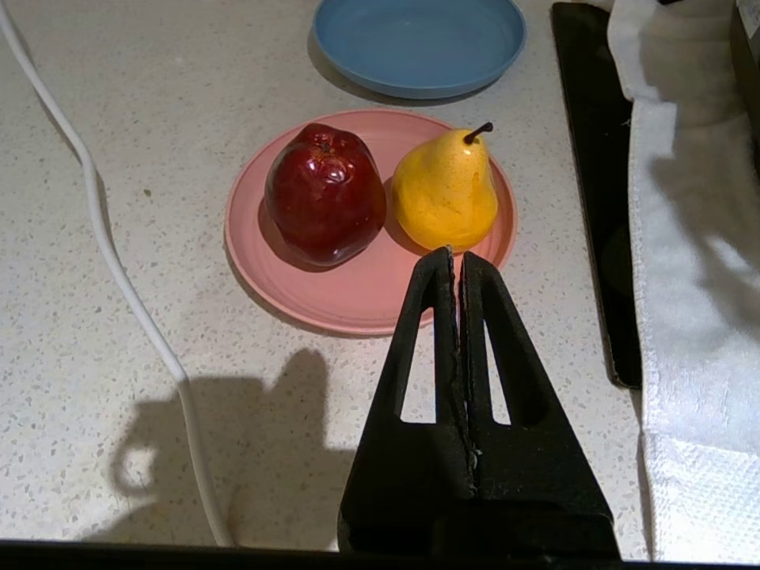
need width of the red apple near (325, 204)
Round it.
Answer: Approx. 0.07 m.
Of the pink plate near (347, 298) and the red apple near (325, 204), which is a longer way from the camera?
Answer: The pink plate.
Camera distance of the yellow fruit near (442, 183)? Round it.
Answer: Approx. 0.31 m.
